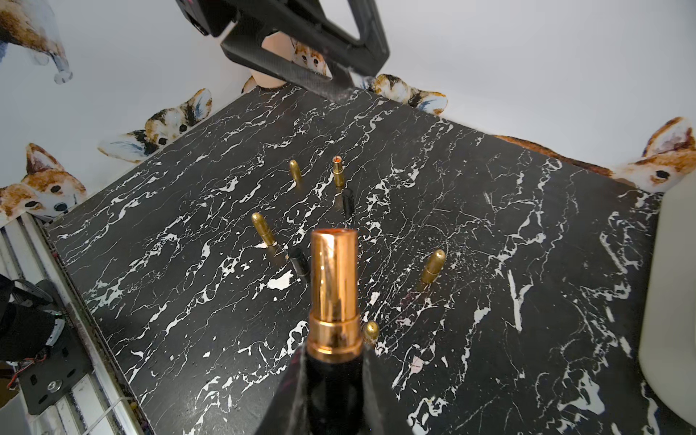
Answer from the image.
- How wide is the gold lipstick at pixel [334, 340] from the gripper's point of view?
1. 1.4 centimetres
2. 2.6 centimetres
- 1. 1.4 centimetres
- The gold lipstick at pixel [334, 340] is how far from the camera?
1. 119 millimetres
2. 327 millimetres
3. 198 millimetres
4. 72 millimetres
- 4. 72 millimetres
